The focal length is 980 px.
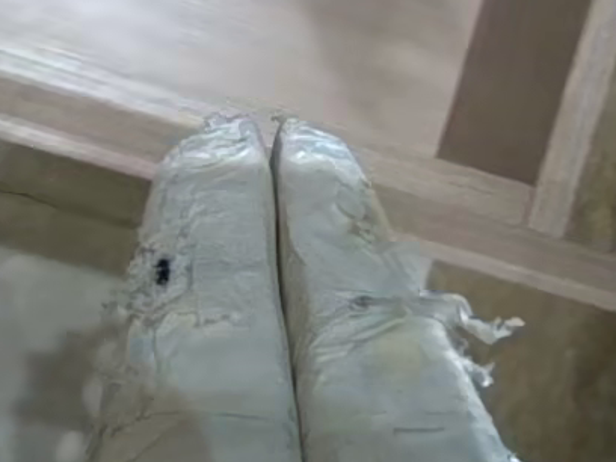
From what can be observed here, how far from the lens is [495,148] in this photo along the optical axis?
0.47 meters

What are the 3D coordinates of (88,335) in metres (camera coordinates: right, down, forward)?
(-0.173, 0.083, 0.751)

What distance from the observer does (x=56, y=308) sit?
742mm

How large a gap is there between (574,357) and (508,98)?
7.43 inches

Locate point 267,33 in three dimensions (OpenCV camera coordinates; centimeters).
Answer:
(-2.2, -10.2, 50.5)

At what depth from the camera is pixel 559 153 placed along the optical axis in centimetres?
42.1

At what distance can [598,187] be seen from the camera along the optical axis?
61.2cm

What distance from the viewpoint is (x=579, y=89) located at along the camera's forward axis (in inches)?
16.56

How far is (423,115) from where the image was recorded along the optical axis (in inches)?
20.91

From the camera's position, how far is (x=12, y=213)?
72.8 cm

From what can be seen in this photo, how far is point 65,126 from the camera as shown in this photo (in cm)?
29.9

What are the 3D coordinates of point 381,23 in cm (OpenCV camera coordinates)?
(3.7, -10.9, 52.0)

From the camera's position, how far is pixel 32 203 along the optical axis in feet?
2.40
